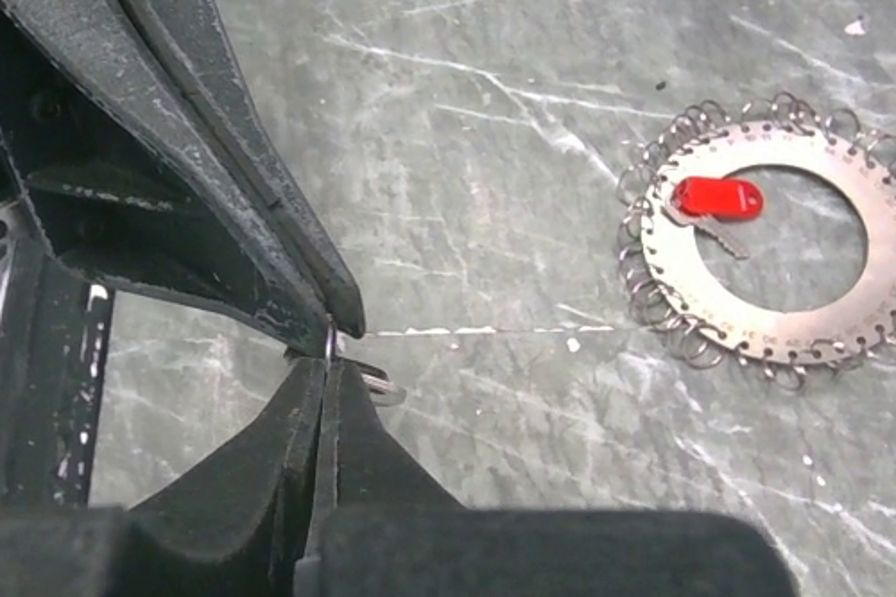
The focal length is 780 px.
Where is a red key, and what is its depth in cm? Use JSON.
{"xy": [708, 198], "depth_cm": 41.6}
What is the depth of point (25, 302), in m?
0.45
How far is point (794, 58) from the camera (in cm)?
45.1
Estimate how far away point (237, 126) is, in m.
0.15
